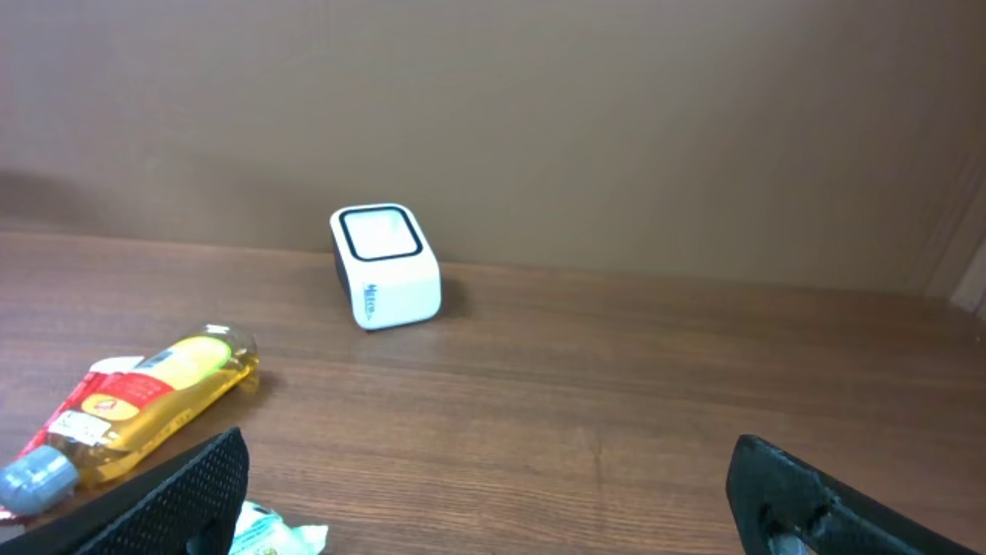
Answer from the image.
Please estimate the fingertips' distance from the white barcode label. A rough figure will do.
around 32 cm
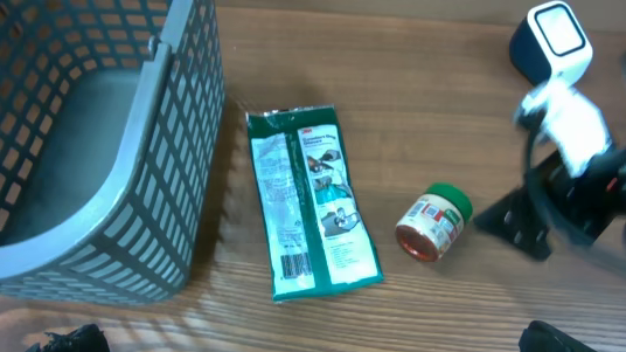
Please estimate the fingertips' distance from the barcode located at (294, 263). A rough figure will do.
around 38 cm
